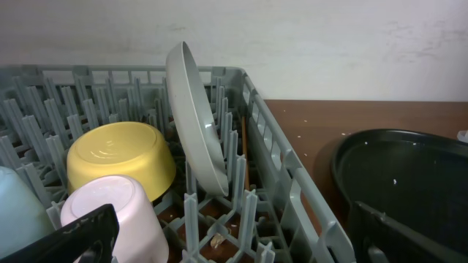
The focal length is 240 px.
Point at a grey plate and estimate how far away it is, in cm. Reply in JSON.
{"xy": [191, 117], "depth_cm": 19.1}
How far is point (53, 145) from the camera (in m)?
0.271
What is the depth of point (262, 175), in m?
0.331
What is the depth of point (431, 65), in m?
0.651
